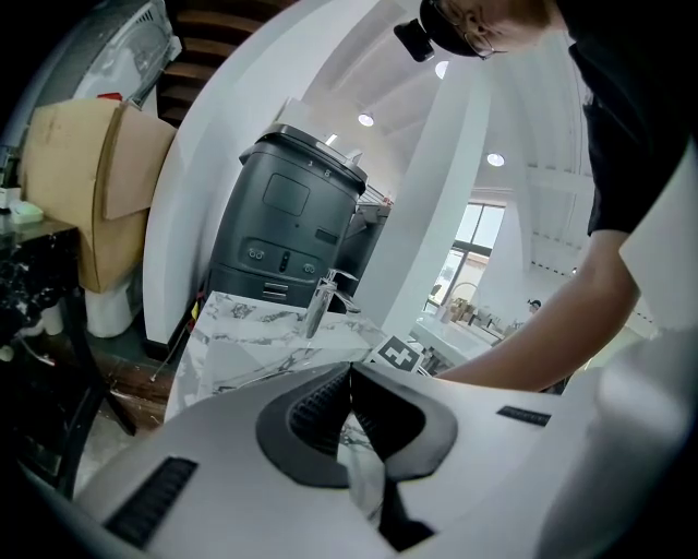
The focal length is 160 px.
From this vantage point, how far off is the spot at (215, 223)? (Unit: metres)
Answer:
Approx. 0.800 metres.
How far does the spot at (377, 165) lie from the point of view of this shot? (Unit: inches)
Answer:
Approx. 181.1 inches.
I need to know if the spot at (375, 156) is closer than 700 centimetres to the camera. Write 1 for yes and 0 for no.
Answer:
1
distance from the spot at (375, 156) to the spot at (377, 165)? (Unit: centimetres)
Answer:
Approx. 28.7 centimetres.
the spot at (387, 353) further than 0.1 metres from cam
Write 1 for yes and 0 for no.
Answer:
1
